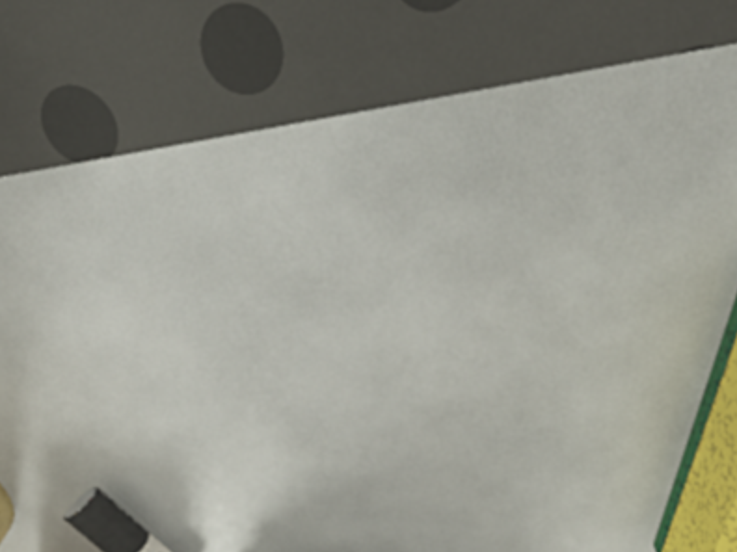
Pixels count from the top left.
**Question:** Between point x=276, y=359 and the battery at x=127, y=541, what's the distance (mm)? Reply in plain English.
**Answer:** From point x=276, y=359 to the battery at x=127, y=541 it is 91 millimetres.

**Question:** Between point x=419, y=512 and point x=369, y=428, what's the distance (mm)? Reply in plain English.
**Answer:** From point x=419, y=512 to point x=369, y=428 it is 39 millimetres.

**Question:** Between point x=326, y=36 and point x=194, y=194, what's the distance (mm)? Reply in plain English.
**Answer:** From point x=326, y=36 to point x=194, y=194 it is 54 millimetres.

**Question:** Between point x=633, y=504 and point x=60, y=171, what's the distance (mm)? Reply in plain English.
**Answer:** From point x=633, y=504 to point x=60, y=171 it is 202 millimetres.

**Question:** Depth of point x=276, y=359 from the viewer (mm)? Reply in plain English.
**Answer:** In camera coordinates, point x=276, y=359 has a depth of 183 millimetres.

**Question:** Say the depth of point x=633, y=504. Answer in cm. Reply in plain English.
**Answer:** From the viewpoint of this photo, point x=633, y=504 is 19.1 centimetres away.

